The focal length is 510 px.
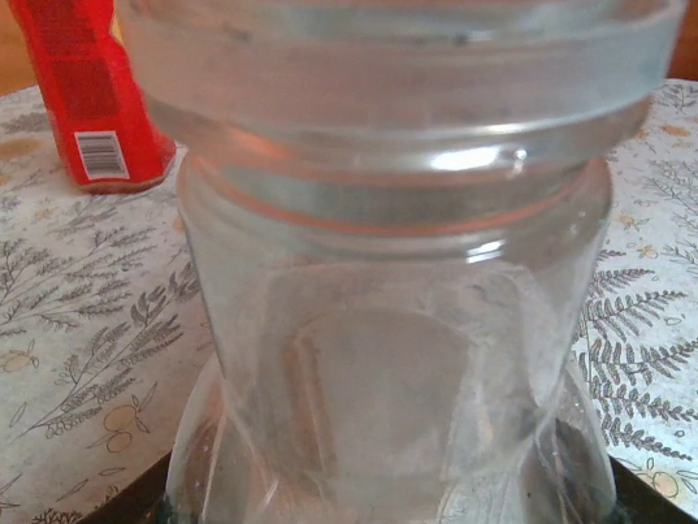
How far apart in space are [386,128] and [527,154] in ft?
0.319

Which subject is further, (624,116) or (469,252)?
(624,116)

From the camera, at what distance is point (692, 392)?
7.33 inches

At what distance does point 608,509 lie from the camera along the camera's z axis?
6.9 cm

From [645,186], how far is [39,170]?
41.3 centimetres

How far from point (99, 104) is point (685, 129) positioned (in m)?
0.424

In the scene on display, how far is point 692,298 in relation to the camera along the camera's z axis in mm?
229

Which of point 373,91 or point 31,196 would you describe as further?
point 31,196

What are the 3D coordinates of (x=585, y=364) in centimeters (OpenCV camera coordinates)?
(9.6, 4.2, 20.1)

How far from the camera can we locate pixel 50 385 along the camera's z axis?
20.5 centimetres

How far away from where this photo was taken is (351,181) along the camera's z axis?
0.249 meters

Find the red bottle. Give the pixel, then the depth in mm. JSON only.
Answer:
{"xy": [83, 70], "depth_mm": 288}

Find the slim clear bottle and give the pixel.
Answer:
(387,277)

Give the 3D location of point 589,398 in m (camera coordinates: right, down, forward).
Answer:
(0.091, 0.052, 0.187)

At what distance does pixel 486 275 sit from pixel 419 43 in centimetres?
12.5

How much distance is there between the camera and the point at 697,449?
0.167m

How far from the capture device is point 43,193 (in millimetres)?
338

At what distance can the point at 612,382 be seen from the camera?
0.629ft

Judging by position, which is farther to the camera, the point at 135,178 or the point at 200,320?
the point at 135,178
